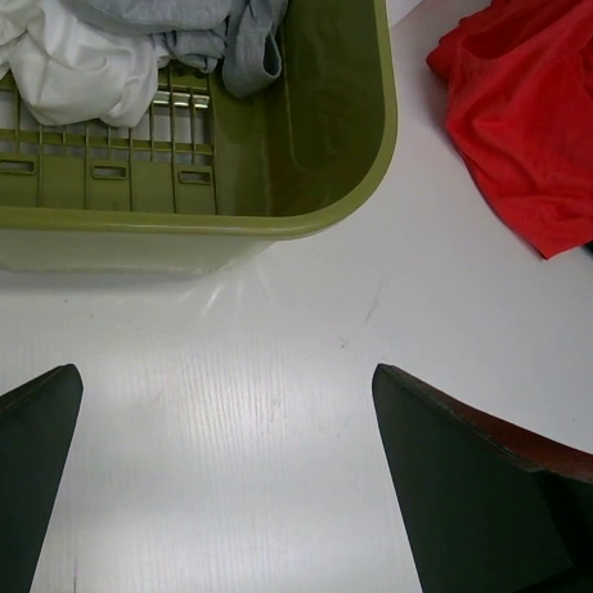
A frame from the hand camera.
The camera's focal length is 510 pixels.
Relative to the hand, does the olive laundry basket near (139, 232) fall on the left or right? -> left
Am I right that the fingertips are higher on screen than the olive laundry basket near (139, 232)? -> no
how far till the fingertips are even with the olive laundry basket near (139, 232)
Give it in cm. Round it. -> 8
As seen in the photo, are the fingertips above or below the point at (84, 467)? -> above
